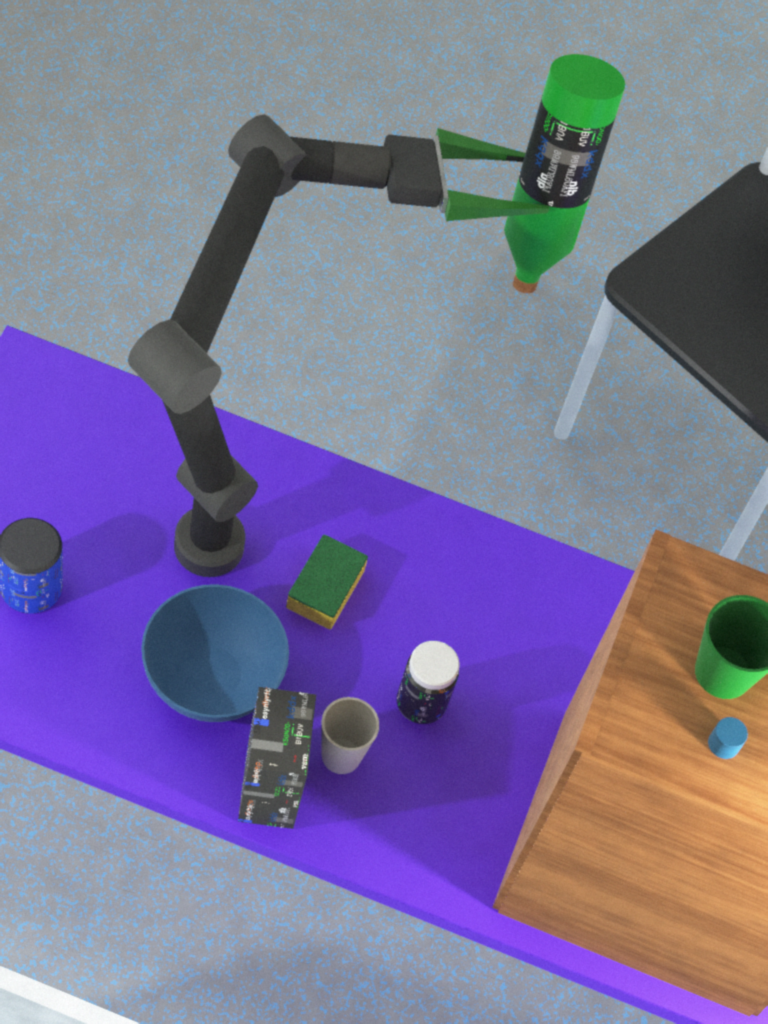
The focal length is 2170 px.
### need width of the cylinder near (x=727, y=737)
0.03 metres.

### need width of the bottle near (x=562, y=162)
0.09 metres.

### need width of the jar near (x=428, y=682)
0.06 metres.

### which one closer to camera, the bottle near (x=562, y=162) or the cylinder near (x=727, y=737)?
The cylinder.

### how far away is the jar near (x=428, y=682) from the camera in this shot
2.49 metres.

